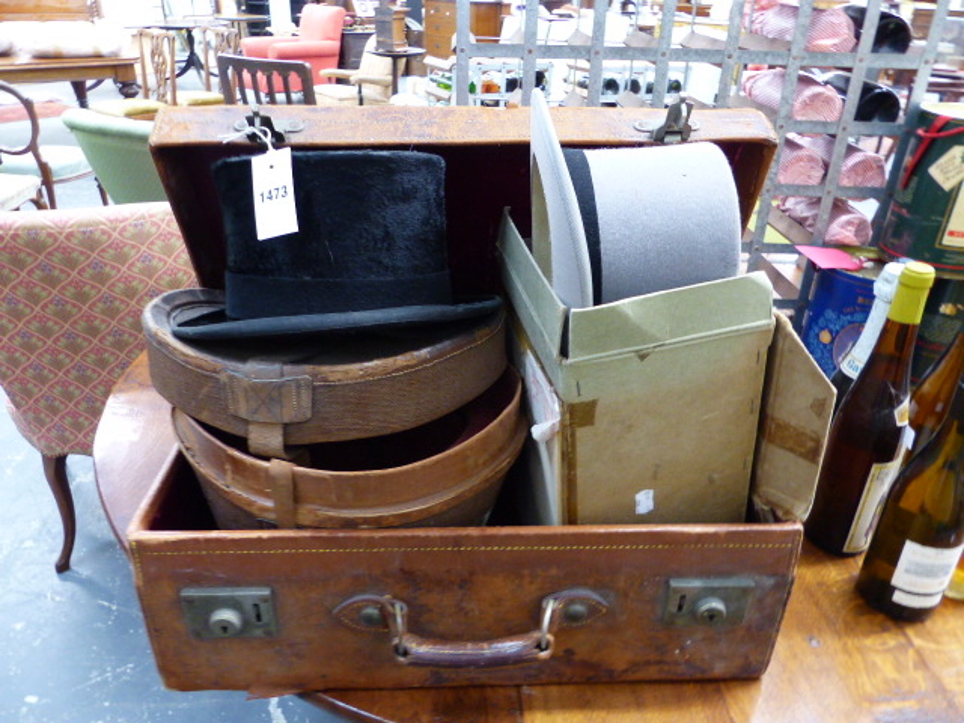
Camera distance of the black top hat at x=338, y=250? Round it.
I'd estimate 95 centimeters.
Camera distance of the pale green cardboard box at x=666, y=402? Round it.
I'd estimate 86 centimeters.
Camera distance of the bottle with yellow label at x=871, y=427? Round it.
I'd estimate 97 centimeters.
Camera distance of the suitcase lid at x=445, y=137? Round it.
I'd estimate 98 centimeters.
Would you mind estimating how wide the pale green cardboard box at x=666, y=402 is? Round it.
I'd say 29 centimeters.
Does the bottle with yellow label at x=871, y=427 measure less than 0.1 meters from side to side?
yep
